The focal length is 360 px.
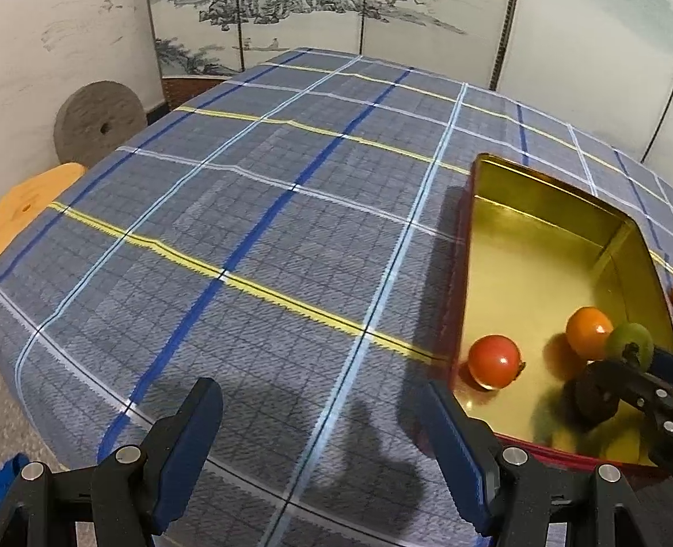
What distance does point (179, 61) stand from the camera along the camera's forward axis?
1297mm

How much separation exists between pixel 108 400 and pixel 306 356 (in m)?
0.12

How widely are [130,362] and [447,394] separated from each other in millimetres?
181

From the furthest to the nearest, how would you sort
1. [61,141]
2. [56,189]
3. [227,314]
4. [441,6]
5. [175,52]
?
[175,52] > [61,141] > [441,6] > [56,189] > [227,314]

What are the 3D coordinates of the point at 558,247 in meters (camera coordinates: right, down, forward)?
(0.201, -0.026, 0.276)

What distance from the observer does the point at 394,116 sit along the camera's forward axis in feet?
1.36

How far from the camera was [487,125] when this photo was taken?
1.414 ft

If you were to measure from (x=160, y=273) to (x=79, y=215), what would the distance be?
0.14 metres

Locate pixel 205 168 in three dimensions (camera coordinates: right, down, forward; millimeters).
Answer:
(-125, -103, 317)

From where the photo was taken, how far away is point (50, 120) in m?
0.98

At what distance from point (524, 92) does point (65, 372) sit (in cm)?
105.6

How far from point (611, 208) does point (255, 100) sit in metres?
0.44

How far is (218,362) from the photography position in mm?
191

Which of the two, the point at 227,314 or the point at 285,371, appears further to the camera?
the point at 227,314

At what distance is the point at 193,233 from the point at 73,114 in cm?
135.6

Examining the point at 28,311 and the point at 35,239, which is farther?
the point at 35,239

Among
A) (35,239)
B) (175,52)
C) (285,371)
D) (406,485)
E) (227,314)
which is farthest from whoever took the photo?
(175,52)

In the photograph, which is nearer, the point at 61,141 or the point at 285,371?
the point at 285,371

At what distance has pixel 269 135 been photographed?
1.185 ft

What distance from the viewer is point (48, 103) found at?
3.077 ft

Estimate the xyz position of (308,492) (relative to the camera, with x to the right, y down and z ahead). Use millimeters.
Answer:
(-12, 107, 149)

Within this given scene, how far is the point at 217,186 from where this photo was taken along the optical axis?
0.30 meters

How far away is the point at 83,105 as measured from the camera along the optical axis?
3.438ft
